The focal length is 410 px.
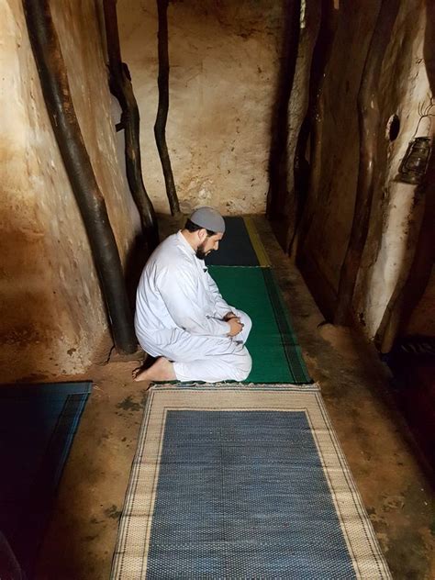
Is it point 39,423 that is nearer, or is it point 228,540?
point 228,540

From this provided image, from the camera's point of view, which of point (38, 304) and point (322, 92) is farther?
point (322, 92)

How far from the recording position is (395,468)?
7.02ft

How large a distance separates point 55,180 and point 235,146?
389 cm

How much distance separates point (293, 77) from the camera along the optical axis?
4.69 meters

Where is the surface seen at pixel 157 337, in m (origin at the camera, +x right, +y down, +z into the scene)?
(-0.38, 0.30, 2.59)

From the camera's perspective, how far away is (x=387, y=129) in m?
2.69

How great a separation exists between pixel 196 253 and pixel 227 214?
12.2ft

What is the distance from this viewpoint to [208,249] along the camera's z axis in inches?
98.1

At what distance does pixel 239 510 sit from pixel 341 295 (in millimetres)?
1806

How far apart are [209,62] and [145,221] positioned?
2.54 m

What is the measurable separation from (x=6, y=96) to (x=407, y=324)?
9.25ft

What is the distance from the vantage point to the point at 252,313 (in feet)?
11.5

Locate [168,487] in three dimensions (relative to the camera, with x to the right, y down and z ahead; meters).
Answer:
(-0.24, 0.95, 1.97)

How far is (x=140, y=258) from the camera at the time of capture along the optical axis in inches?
170

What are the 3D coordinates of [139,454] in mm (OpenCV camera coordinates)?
(-412, 866, 2145)

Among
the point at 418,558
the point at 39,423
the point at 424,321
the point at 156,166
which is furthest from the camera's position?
the point at 156,166

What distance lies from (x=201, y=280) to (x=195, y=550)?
1451mm

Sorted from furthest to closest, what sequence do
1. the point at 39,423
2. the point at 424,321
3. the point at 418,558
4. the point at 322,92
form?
the point at 322,92 → the point at 424,321 → the point at 39,423 → the point at 418,558

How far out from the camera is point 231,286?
3922mm

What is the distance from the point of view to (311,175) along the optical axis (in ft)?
12.9

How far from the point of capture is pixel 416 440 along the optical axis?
231 cm

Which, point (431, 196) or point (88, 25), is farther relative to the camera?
point (88, 25)
